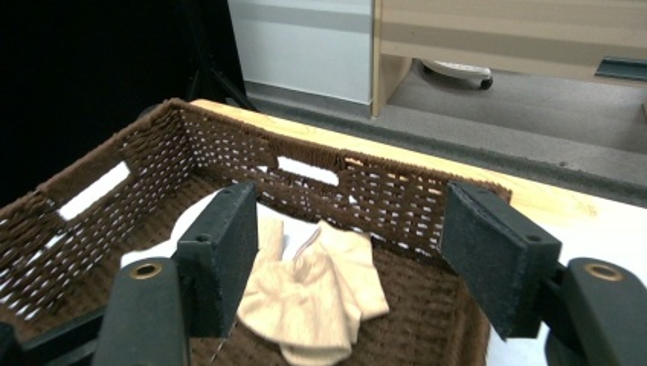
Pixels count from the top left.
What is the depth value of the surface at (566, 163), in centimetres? 132.2
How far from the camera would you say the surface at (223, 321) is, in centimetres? 7.4
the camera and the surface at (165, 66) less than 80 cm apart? No.
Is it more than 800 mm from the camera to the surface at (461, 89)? Yes.
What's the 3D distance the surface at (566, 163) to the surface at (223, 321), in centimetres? 160.8
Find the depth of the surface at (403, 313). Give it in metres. 0.308
